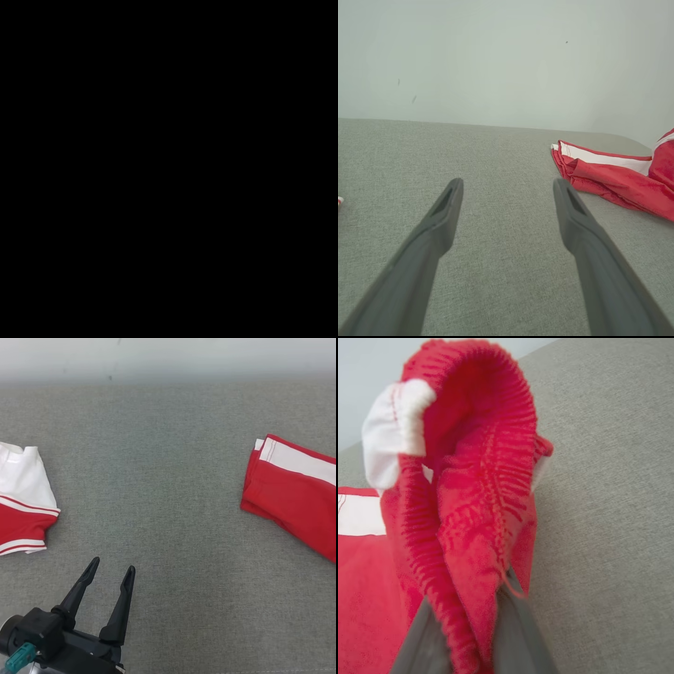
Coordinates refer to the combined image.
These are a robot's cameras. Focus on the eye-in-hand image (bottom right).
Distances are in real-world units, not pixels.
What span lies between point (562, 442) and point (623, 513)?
0.258 ft

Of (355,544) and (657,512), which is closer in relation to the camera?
(657,512)

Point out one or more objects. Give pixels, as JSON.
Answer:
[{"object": "ribbed red elastic", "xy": [463, 495]}]

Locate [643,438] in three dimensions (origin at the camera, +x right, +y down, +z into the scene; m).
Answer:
(0.097, -0.047, 0.198)

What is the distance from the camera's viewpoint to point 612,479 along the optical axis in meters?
0.184

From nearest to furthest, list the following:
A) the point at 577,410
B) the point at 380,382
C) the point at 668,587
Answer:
the point at 668,587 → the point at 577,410 → the point at 380,382

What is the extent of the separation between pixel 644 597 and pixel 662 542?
0.034 metres

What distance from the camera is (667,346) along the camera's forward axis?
9.85 inches

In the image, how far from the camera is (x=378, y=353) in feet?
1.229

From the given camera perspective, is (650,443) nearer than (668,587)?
No

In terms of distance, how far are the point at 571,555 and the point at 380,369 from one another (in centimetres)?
39.5

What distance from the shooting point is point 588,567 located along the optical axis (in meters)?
0.155

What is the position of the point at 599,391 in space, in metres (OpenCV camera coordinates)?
(0.080, -0.099, 0.242)

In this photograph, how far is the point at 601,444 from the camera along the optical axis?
8.07 inches

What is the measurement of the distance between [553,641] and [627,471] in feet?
0.398

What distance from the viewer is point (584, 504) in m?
0.179

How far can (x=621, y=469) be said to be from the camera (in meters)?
0.187

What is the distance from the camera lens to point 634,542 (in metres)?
0.155
